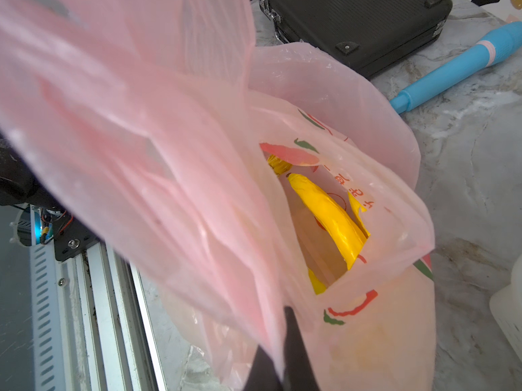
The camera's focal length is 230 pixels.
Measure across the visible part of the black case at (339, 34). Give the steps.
Real size: about 27.9 cm
Opposite edges: (275, 34), (439, 34)
Size in pixels = 439 - 275 = 164 px
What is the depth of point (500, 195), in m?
0.285
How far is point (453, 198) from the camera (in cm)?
29.2
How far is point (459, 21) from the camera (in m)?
0.401
